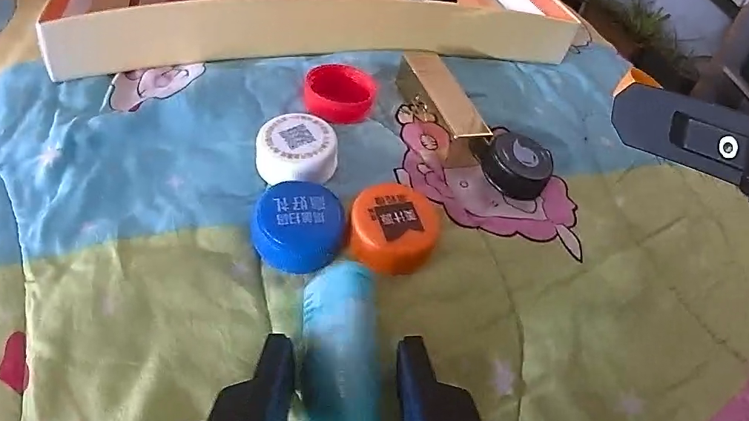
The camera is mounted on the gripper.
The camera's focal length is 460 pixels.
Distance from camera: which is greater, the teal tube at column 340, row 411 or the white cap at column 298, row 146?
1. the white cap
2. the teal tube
1
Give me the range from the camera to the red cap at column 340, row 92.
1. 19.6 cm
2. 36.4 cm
1
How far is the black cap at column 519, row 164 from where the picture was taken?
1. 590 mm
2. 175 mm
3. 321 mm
2
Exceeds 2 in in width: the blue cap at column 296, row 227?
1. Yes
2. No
2
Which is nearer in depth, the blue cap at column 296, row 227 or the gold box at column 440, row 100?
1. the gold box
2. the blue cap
2
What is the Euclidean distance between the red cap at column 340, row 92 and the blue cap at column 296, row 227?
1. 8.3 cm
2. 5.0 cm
1
